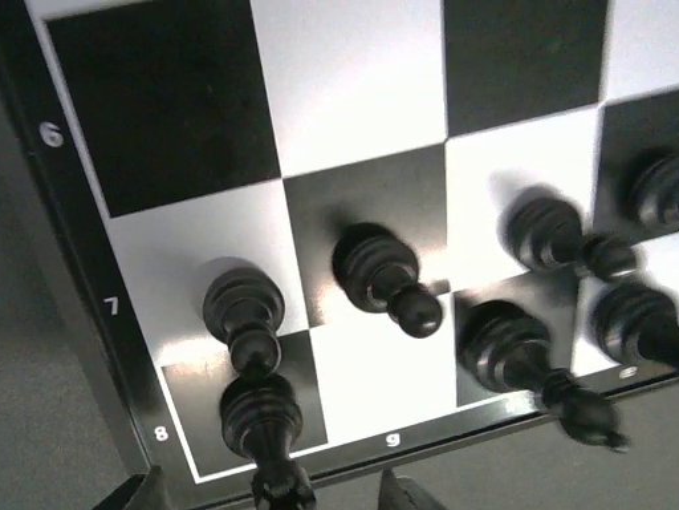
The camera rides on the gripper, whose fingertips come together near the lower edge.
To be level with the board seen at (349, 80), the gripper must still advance 2.6 centimetres.
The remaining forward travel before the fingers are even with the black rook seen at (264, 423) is 1.5 centimetres.
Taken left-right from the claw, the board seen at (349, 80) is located 1.2 centimetres to the right.
